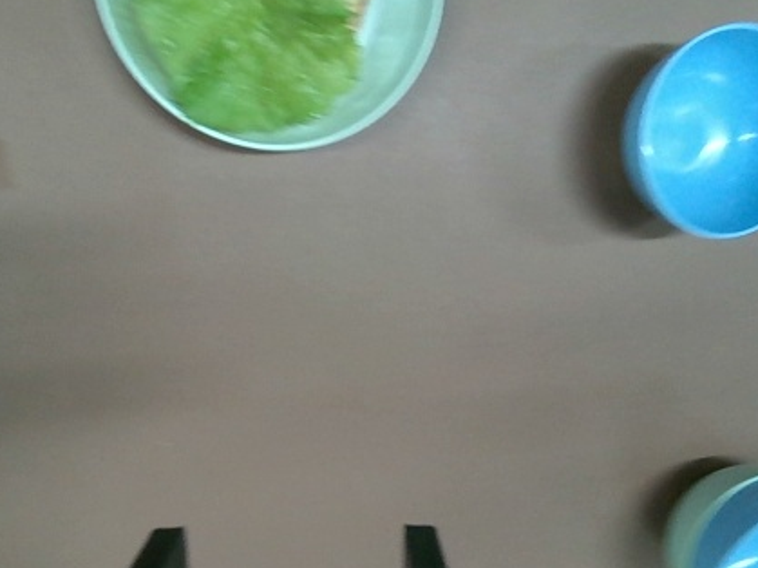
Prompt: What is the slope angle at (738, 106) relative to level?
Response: About 33°.

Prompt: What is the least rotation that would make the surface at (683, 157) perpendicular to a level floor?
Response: About 83°.

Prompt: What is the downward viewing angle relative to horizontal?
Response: About 72°.

